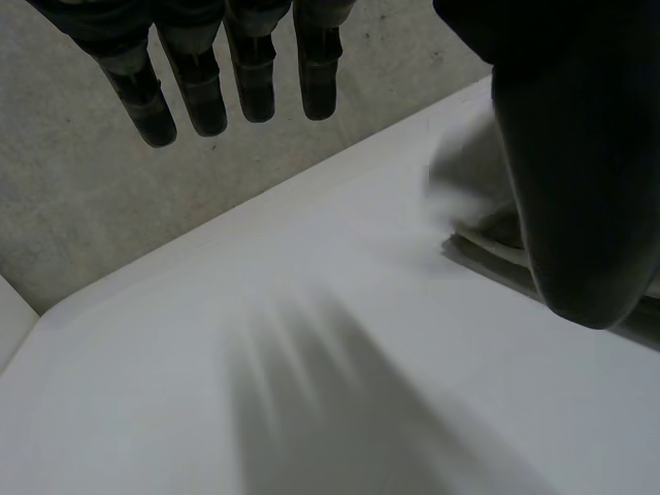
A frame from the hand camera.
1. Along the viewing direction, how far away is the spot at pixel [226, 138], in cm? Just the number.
62.1
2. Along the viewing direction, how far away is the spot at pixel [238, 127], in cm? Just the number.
62.1
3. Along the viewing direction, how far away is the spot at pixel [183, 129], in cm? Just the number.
59.6
